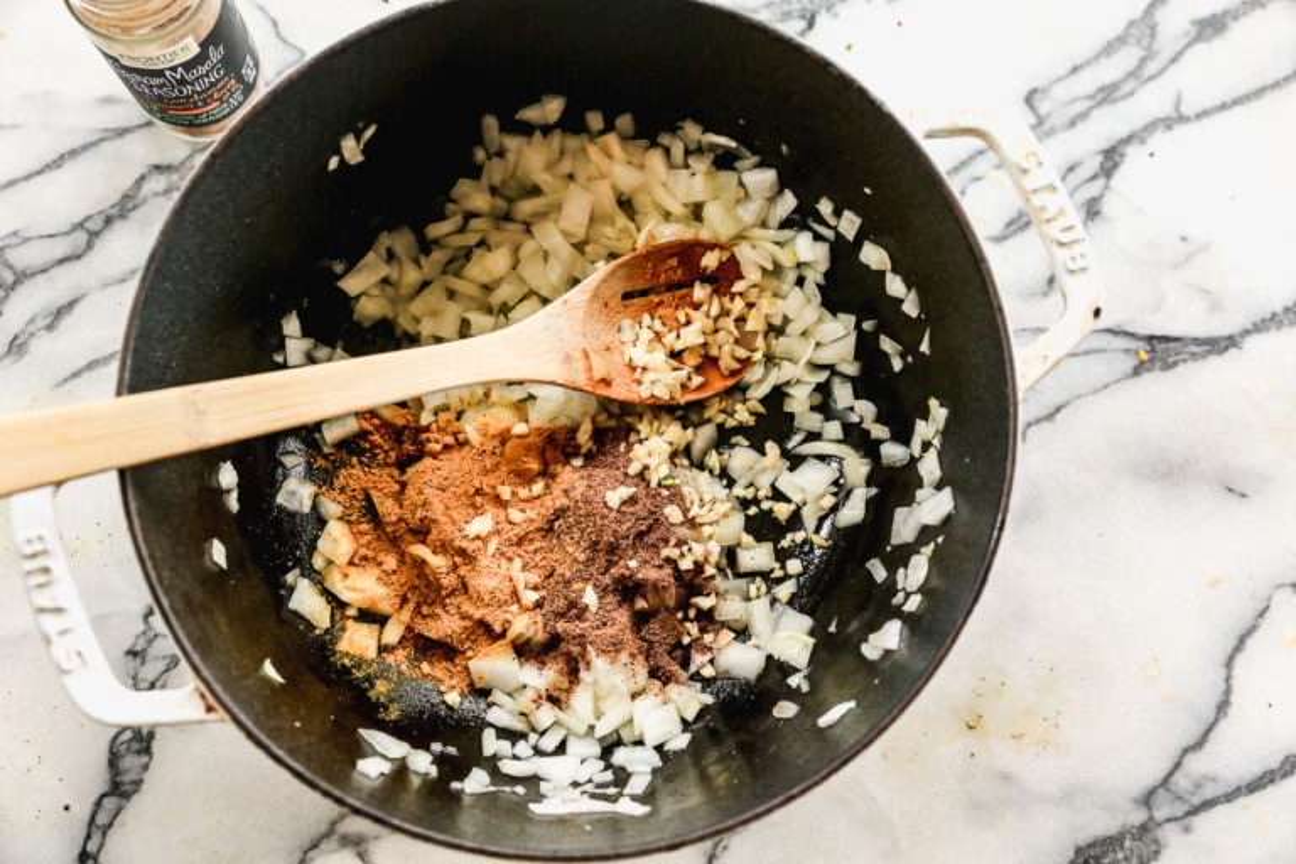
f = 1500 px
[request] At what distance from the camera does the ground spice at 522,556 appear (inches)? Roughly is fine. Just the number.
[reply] 19
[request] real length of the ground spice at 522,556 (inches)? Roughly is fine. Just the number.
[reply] 5
